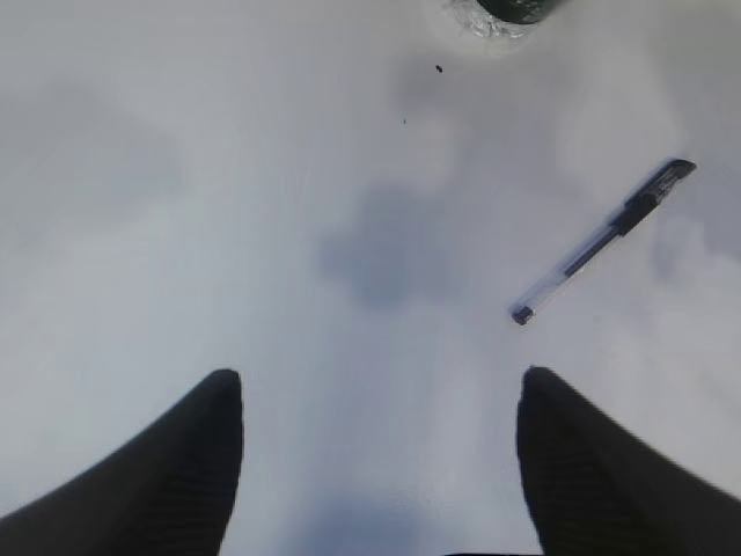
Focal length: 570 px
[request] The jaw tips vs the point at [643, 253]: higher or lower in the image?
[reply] lower
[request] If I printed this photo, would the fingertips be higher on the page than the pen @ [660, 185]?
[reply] no
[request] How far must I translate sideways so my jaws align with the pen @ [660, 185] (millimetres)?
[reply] right 170 millimetres
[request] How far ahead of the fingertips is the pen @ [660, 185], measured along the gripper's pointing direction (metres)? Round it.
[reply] 0.24 metres
